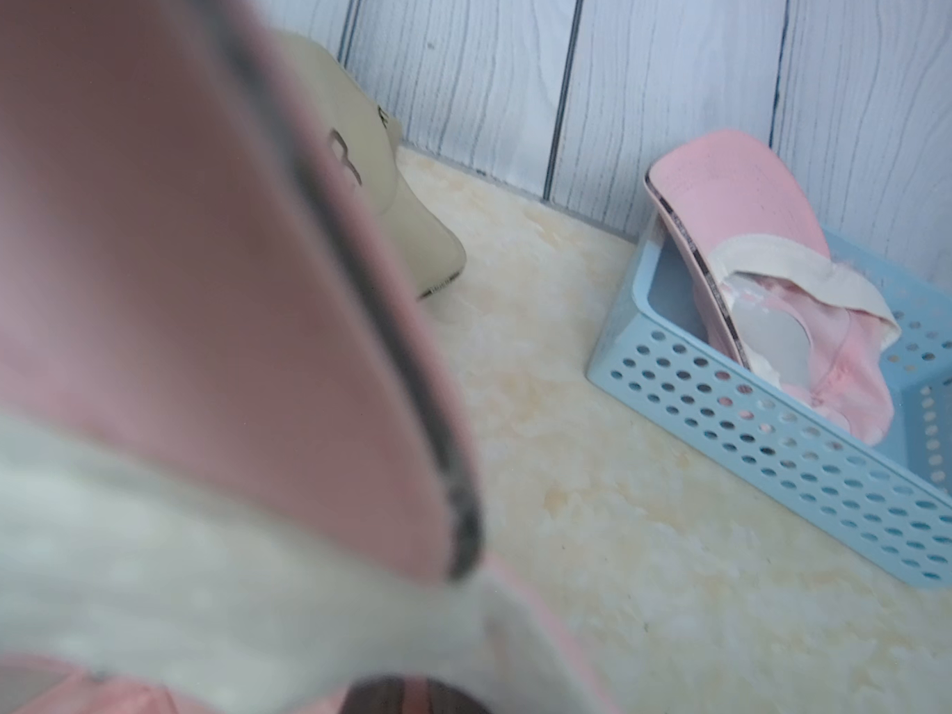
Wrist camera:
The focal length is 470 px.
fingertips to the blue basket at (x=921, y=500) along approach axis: 141 mm
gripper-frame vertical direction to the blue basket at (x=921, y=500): Down
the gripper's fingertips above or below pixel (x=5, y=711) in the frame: Above
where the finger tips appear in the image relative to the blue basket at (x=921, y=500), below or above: Below
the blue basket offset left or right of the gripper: Right 278 mm
